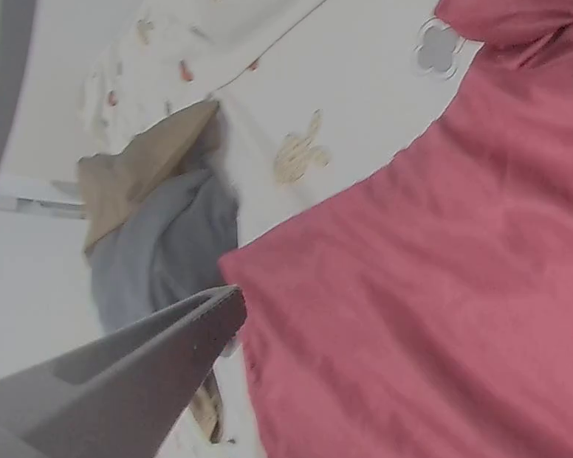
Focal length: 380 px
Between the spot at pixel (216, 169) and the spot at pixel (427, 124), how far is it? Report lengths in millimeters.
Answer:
377 mm.
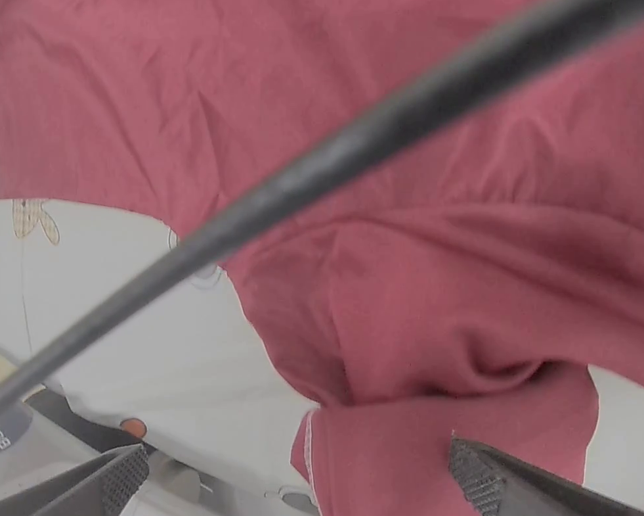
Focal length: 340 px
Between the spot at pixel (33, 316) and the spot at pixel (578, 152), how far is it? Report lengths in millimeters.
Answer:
388 mm.
